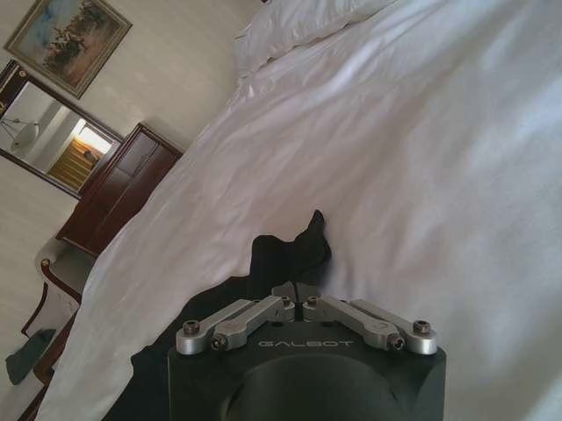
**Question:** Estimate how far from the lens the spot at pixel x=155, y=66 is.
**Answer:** roughly 3.0 m

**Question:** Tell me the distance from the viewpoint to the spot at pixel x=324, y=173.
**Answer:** roughly 0.4 m

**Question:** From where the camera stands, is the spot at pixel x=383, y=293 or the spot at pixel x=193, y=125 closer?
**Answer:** the spot at pixel x=383, y=293

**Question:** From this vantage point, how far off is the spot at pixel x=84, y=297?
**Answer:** roughly 1.2 m

